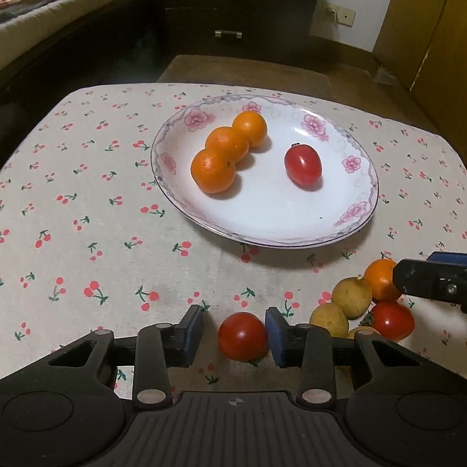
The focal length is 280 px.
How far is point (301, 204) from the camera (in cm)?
22.3
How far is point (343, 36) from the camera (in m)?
1.028
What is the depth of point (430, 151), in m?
0.306
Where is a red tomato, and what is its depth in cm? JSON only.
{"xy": [243, 336], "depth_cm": 13.9}
